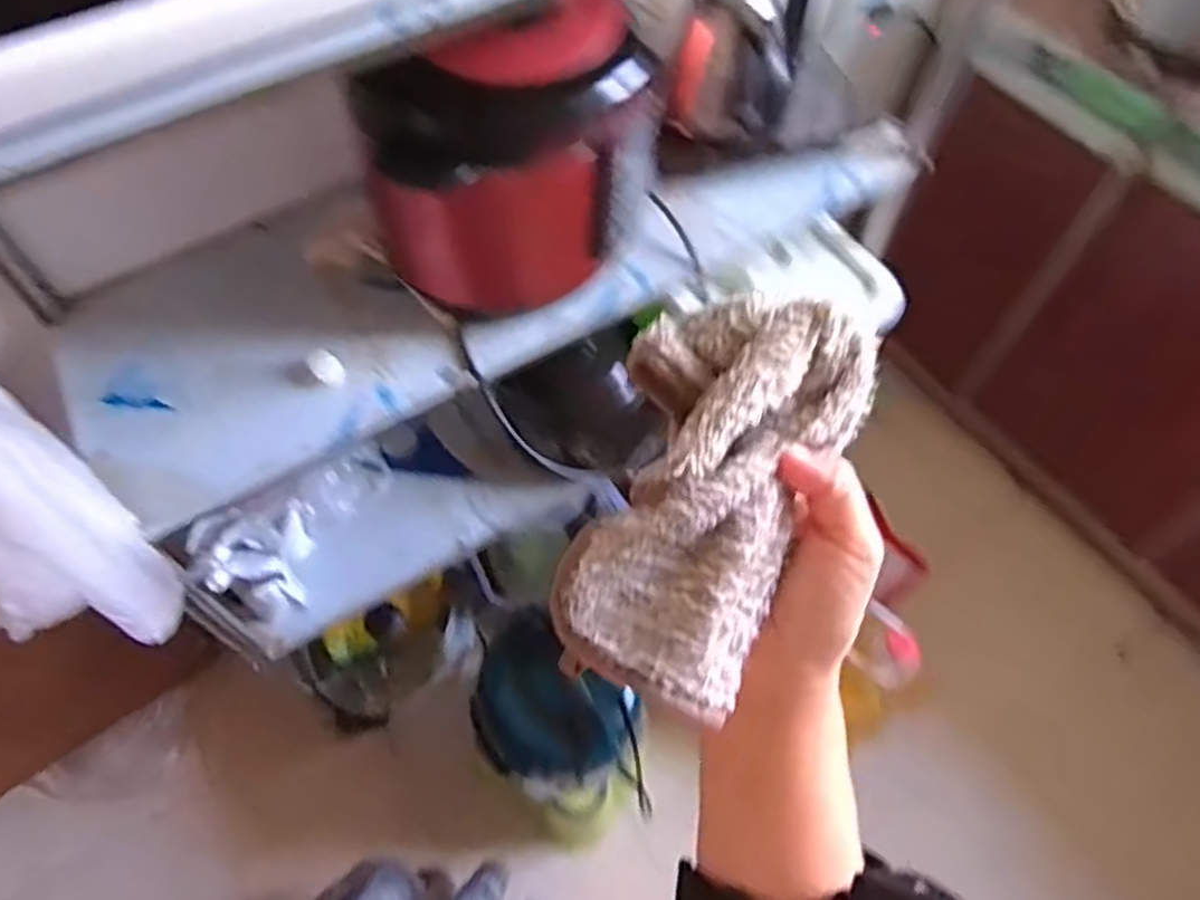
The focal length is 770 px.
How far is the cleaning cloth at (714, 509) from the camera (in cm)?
29.0
